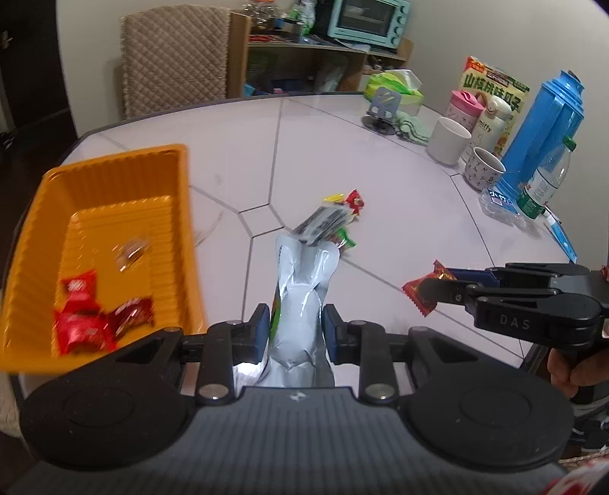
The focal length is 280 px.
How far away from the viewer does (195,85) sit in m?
0.98

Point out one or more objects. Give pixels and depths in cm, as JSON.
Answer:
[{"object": "orange tray", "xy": [114, 179], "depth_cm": 31.4}, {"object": "silver pouch", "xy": [302, 305], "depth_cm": 14.9}, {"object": "desk", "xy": [380, 182], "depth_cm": 46.3}]

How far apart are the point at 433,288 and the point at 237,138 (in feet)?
1.37

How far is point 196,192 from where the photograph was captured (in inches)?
14.89

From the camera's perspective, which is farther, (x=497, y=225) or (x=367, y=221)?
(x=497, y=225)

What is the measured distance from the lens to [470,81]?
1.851 feet

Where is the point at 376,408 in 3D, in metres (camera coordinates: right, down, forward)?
(0.018, 0.038, 0.054)

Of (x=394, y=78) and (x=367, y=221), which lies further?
(x=394, y=78)

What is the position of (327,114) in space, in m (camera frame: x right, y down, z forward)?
(0.071, -0.290, 0.603)

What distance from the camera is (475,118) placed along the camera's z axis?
536mm

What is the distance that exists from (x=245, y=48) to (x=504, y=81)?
0.85 metres

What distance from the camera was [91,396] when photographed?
0.154 ft

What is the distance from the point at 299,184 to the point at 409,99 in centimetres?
45.1

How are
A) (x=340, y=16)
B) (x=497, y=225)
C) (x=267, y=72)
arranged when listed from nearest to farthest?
(x=497, y=225), (x=340, y=16), (x=267, y=72)

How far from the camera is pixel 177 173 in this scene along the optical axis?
32.0 centimetres

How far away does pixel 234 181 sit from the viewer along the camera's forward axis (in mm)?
403

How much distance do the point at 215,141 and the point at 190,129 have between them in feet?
0.23

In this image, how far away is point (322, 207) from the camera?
0.36 m
